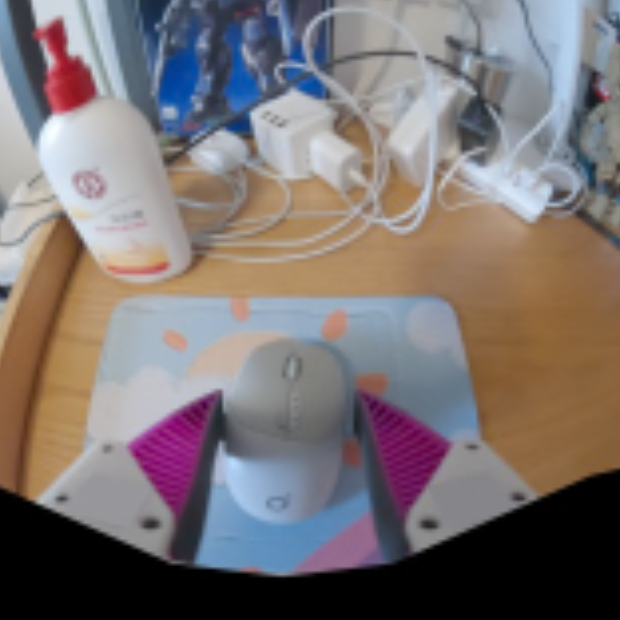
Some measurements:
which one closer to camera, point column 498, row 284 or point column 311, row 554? Point column 311, row 554
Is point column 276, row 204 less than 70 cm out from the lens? Yes
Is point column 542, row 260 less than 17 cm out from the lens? No
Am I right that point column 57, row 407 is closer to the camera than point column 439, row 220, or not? Yes
